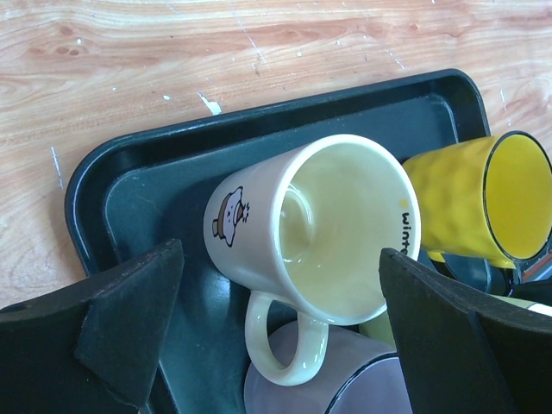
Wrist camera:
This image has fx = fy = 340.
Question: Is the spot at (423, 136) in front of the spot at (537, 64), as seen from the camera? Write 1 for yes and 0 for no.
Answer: 1

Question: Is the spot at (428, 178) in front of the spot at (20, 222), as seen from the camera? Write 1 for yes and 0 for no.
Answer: 0

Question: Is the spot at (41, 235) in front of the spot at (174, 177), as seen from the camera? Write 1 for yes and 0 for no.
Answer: 1

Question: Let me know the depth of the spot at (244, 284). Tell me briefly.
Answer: 0.192 m.

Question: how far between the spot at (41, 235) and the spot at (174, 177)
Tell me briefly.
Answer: About 0.073 m apart.

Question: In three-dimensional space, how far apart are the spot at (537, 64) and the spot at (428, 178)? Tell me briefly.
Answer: roughly 0.302 m

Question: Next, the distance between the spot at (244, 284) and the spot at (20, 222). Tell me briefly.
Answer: 0.117 m or so.

